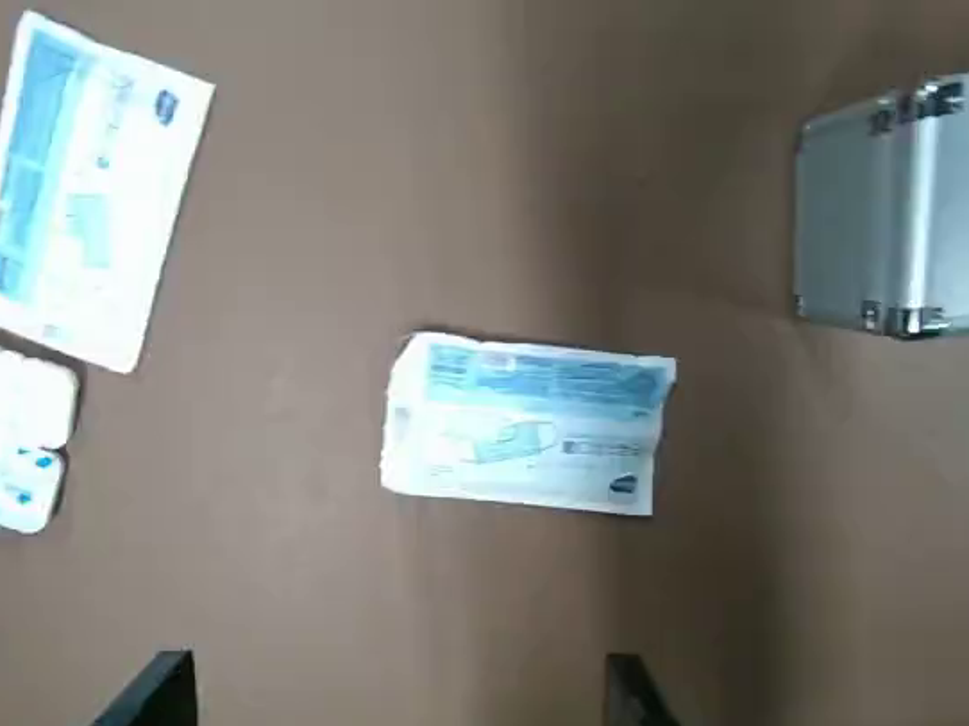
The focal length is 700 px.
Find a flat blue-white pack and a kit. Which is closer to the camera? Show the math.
Flat blue-white pack: at (530, 426), depth: about 60.1 cm
Kit: at (912, 226), depth: about 43.3 cm
Comparison: 43.3 < 60.1
Closer: kit
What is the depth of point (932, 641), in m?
0.68
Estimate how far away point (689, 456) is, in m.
0.63
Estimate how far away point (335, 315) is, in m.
0.59
